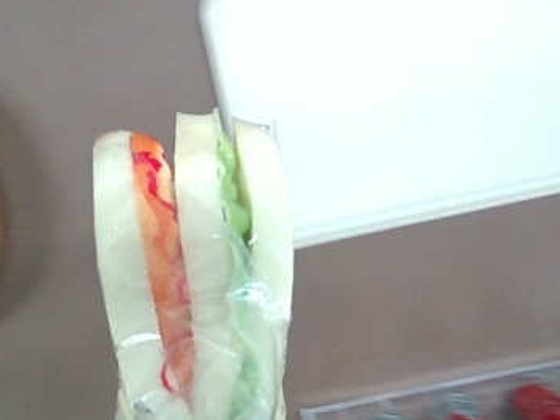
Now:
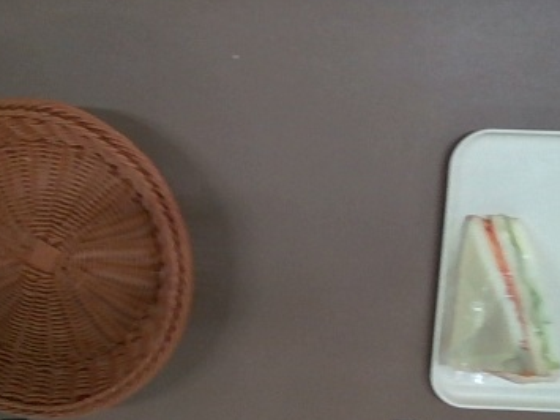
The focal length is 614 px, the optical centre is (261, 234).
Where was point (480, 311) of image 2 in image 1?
hidden
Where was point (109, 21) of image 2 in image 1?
out of view
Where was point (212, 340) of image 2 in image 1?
[43, 246]
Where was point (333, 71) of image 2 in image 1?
out of view
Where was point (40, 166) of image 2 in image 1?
out of view
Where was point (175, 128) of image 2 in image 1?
out of view
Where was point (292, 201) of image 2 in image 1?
[74, 93]
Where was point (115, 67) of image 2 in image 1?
out of view
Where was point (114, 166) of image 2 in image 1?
out of view
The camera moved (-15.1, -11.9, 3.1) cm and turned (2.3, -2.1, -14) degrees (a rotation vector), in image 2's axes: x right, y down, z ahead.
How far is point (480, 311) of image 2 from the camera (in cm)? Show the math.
Match in image 1: hidden, so can't triangulate
Depth by eye ≈ 54.5 cm
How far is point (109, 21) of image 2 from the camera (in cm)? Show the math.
Match in image 1: out of view, so can't triangulate
Depth by eye ≈ 54.4 cm
